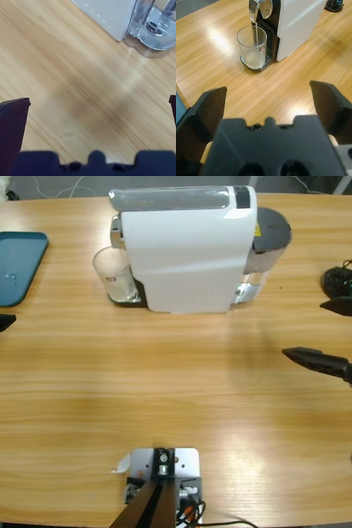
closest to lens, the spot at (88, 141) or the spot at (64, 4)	The spot at (88, 141)
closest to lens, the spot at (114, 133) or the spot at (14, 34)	The spot at (114, 133)
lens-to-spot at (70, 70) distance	0.276m
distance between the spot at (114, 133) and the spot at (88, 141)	0.038m
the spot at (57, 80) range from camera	0.272m
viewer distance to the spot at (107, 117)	0.255m
